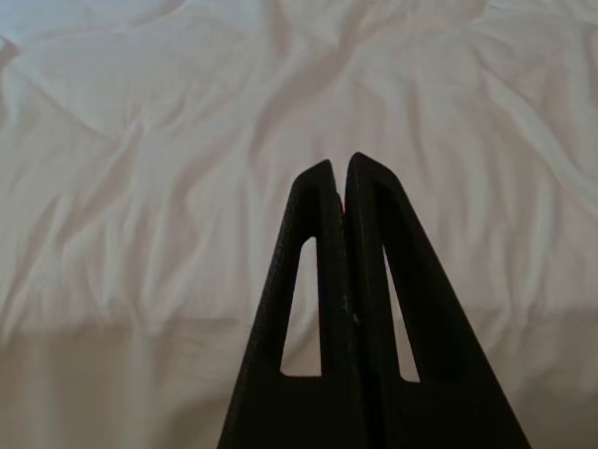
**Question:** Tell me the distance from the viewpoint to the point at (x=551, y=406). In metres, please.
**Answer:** About 0.423 m

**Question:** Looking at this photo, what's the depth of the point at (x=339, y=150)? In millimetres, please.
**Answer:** About 445 mm

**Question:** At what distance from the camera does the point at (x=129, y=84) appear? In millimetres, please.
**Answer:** About 514 mm

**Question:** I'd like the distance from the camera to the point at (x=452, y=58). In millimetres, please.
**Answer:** About 532 mm

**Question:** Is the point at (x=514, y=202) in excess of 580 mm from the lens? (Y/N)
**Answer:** N

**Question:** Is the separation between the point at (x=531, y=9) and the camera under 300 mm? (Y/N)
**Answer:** N

